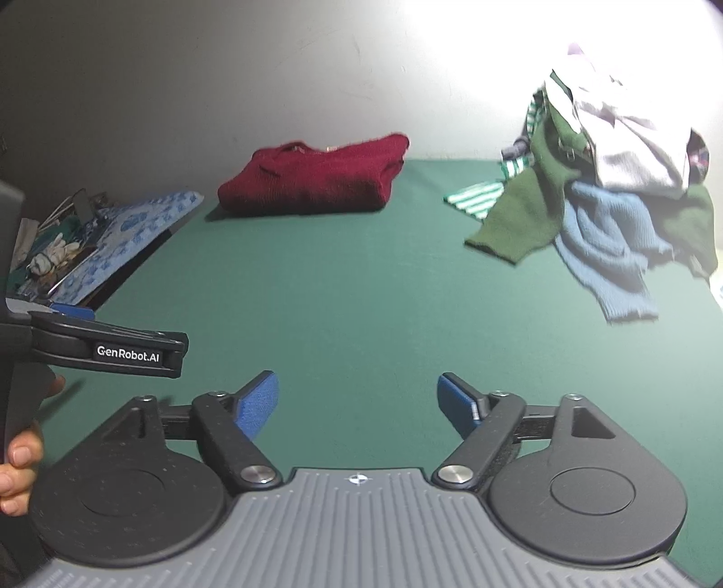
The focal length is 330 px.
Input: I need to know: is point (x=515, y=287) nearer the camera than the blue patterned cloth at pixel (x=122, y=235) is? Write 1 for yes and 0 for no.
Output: 1
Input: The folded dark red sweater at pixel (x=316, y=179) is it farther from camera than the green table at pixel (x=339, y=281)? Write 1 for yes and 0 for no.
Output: 1
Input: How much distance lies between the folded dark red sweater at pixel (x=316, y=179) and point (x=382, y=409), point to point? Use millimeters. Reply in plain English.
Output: The folded dark red sweater at pixel (x=316, y=179) and point (x=382, y=409) sit about 330 mm from each other.
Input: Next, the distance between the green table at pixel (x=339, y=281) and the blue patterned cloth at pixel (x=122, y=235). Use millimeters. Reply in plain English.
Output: The green table at pixel (x=339, y=281) and the blue patterned cloth at pixel (x=122, y=235) sit about 553 mm from each other.
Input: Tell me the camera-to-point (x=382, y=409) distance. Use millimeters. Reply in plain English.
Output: Along the camera's viewing axis, point (x=382, y=409) is 222 mm out.
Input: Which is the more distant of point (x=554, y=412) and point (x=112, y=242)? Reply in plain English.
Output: From the camera's viewpoint, the farther of point (x=554, y=412) and point (x=112, y=242) is point (x=112, y=242).
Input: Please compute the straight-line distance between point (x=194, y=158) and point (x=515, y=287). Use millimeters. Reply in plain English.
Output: The straight-line distance between point (x=194, y=158) and point (x=515, y=287) is 757 mm.
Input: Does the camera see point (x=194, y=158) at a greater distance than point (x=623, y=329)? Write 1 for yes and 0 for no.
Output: 1
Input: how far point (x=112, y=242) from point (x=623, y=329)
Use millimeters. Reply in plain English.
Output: The distance of point (x=112, y=242) from point (x=623, y=329) is about 853 mm.
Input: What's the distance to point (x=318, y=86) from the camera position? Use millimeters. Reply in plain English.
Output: Relative to the camera, point (x=318, y=86) sits at a depth of 546 mm.
